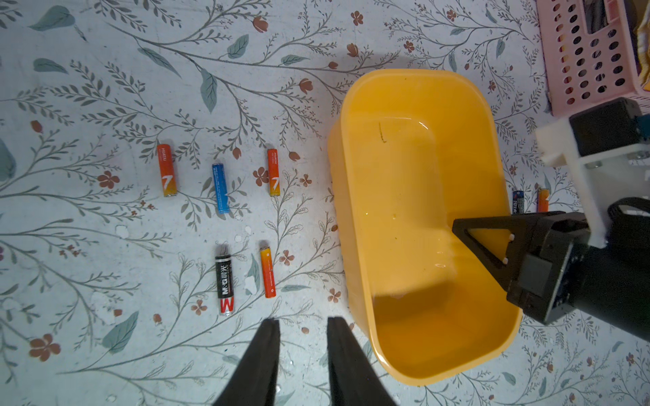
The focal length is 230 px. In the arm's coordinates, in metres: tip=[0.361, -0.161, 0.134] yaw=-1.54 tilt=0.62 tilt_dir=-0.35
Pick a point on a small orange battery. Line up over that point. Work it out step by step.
Small orange battery: at (274, 170)
Going straight down, the gripper lands at: (275, 270)
Offset right in the image ≈ -0.003 m
Offset up in the image ≈ 0.091 m
Image right, in the arm's axes = (cos(yaw), sin(yaw)) = (cos(-1.54), sin(-1.54)) = (0.031, -1.000)
Image up, in the arm's axes = (-sin(yaw), cos(yaw)) = (1.000, 0.031)
Move = offset right × image right + offset up × image up = -0.003 × (0.031, -1.000) + 0.091 × (1.000, 0.031) = (0.091, 0.006) m
Goal = tip + move = (0.361, -0.161) + (0.091, 0.006) = (0.452, -0.155) m
Length of the move = √(0.091² + 0.006²) = 0.091 m
Lined up before moving (within 0.02 m)? 0.091 ≥ 0.02, so no
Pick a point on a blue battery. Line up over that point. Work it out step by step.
Blue battery: at (217, 168)
Going straight down, the gripper lands at: (275, 270)
Offset right in the image ≈ -0.054 m
Offset up in the image ≈ 0.090 m
Image right, in the arm's axes = (cos(yaw), sin(yaw)) = (cos(-1.54), sin(-1.54)) = (0.031, -1.000)
Image up, in the arm's axes = (-sin(yaw), cos(yaw)) = (1.000, 0.031)
Move = offset right × image right + offset up × image up = -0.054 × (0.031, -1.000) + 0.090 × (1.000, 0.031) = (0.088, 0.057) m
Goal = tip + move = (0.361, -0.161) + (0.088, 0.057) = (0.449, -0.104) m
Length of the move = √(0.088² + 0.057²) = 0.105 m
Lined up before moving (within 0.02 m)? 0.105 ≥ 0.02, so no
